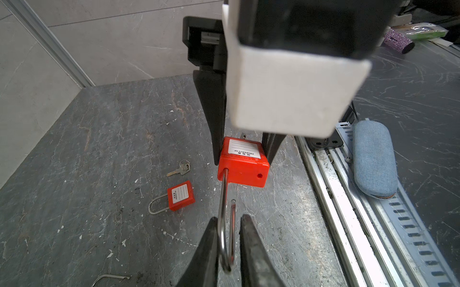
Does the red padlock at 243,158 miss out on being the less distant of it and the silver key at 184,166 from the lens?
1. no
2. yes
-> 1
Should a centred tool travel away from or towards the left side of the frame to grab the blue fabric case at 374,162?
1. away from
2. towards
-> 1
